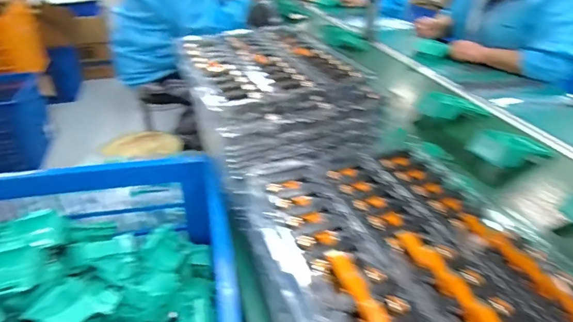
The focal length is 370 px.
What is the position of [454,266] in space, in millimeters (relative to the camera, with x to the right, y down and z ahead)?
(161, 101, 352)

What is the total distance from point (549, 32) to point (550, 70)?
13.2cm

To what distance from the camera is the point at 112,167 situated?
66.6 cm

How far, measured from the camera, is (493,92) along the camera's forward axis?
1150 millimetres

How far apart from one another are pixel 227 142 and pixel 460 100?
0.770 metres

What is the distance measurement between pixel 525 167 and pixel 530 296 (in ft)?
1.806

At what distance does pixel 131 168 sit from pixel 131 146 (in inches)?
33.83

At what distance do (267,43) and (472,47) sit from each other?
979 mm

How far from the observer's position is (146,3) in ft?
4.979

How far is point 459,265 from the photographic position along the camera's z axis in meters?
0.354

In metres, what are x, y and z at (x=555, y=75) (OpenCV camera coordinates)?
(0.928, -0.294, 1.264)

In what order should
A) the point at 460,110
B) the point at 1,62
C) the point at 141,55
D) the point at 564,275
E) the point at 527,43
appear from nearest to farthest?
the point at 564,275
the point at 460,110
the point at 527,43
the point at 141,55
the point at 1,62

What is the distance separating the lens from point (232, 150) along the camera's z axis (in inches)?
20.25

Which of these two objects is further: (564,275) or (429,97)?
(429,97)

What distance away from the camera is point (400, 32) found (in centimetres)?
157.6

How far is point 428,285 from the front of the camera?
0.333 m

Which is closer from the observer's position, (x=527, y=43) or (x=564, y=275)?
(x=564, y=275)

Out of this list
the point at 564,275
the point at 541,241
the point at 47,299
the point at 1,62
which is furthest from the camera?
the point at 1,62

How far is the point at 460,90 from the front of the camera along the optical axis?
1.215 m

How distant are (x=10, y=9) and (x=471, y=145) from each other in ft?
8.559

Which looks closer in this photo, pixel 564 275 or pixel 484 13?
pixel 564 275

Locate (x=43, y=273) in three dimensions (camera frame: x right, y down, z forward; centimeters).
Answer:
(-35.8, 16.6, 54.1)

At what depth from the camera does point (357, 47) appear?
150.0 cm
